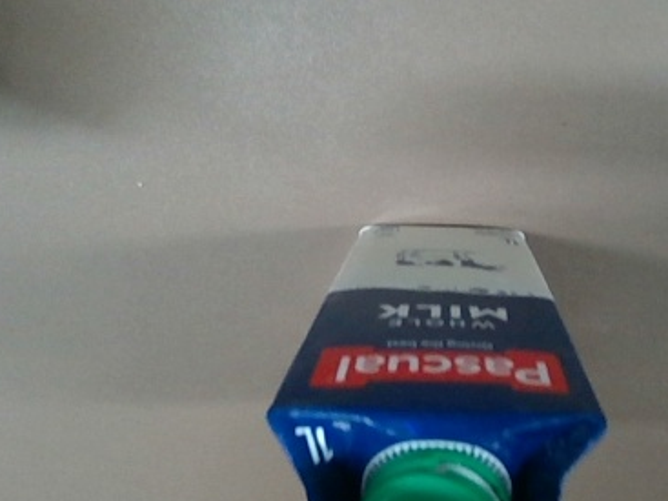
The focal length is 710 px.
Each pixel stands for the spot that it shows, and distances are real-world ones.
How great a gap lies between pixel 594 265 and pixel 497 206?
5.3 centimetres

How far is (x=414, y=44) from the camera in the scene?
30.5cm

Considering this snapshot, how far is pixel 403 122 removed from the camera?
313 millimetres

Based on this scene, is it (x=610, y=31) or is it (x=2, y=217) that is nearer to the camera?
(x=610, y=31)

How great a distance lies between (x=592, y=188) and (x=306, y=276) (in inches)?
5.40

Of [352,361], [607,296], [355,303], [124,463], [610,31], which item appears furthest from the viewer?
[124,463]

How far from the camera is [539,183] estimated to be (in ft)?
1.018

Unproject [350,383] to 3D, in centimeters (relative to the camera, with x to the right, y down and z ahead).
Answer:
(0.4, 2.9, 15.5)

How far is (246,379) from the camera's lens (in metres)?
0.352

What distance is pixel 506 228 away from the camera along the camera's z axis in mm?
317

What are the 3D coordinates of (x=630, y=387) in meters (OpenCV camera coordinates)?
(0.144, 0.066, 0.325)

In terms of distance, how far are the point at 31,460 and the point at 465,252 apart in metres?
0.260

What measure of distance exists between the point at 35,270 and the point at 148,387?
0.076 m

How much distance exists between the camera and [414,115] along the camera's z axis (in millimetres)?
312

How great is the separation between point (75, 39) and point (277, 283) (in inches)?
5.35

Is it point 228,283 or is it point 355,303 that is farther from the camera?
point 228,283

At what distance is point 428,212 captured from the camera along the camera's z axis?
32.0 cm

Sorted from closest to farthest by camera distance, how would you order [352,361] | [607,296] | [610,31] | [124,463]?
[352,361] < [610,31] < [607,296] < [124,463]

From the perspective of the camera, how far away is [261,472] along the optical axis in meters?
0.363

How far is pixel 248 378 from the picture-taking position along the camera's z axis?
1.155 ft

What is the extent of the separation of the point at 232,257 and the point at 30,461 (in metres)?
0.158

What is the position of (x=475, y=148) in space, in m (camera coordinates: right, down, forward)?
(0.063, -0.045, 0.311)

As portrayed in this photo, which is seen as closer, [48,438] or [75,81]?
[75,81]
